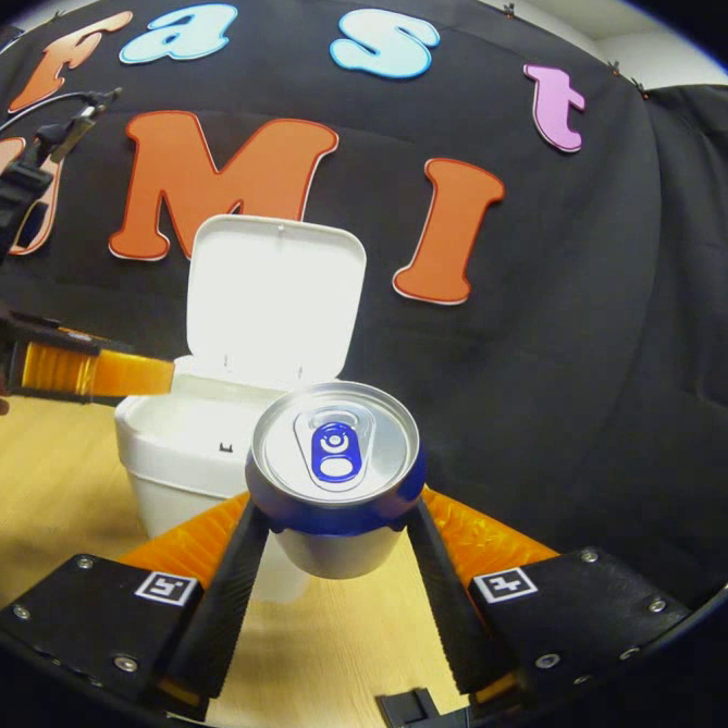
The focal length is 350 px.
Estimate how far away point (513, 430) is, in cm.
68.4
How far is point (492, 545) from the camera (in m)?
0.087
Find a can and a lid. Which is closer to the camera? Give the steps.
Can: at (335, 459), depth ≈ 10.8 cm
Lid: at (278, 267), depth ≈ 35.1 cm
Comparison: 10.8 < 35.1
Closer: can
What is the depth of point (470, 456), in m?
0.754
